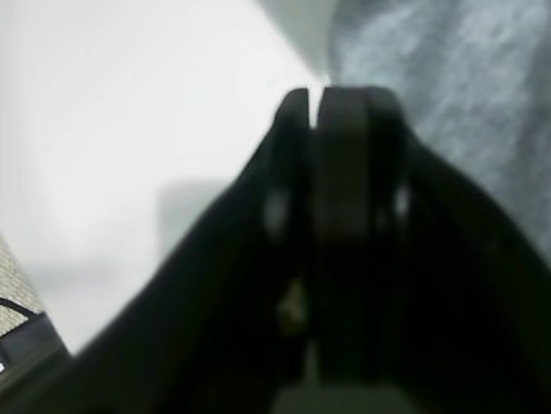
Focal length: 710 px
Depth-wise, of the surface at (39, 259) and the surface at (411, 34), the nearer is the surface at (411, 34).
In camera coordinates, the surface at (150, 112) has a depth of 6.4 in.
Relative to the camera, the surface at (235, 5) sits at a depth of 6.2 in.
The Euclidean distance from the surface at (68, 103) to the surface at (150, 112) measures 0.7 in.
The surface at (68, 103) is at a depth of 6.5 in.
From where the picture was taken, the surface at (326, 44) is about 6.1 in away.
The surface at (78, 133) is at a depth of 6.5 in.
